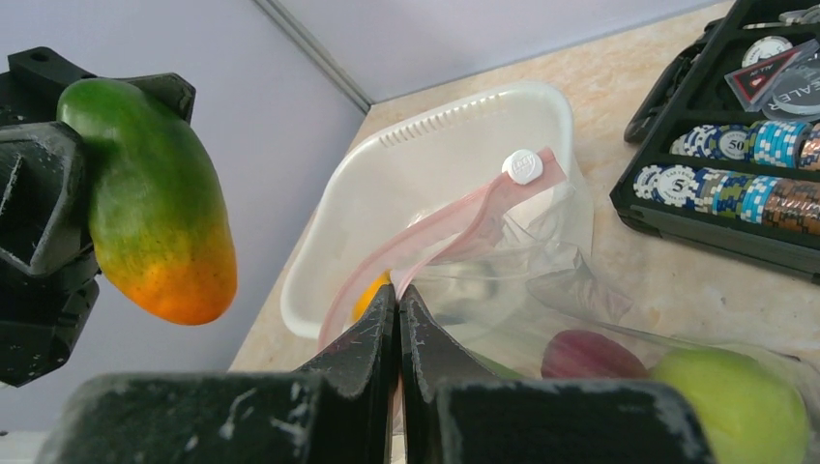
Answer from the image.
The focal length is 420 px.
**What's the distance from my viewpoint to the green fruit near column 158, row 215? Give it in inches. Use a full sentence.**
The green fruit near column 158, row 215 has a depth from the camera of 6.9 inches.

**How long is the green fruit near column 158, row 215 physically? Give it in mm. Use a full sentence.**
In the real world, the longest dimension of the green fruit near column 158, row 215 is about 113 millimetres.

